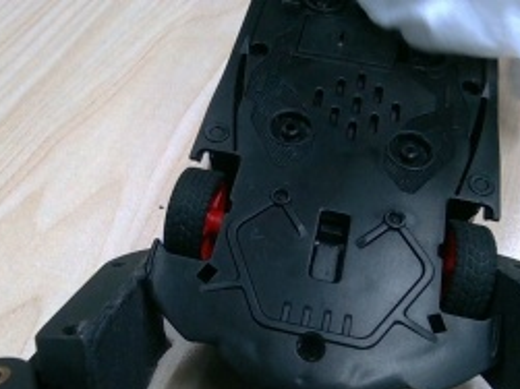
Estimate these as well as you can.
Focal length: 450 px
> Which of the red-hubbed wheels or the toy car does not have the other one to its right, from the camera's view? Answer in JSON.
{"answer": "the toy car"}
> From which side of the photo should a sideways-moving cover start so that the toy car stays visible longer than the red-hubbed wheels, left or right? Answer in JSON.
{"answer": "left"}
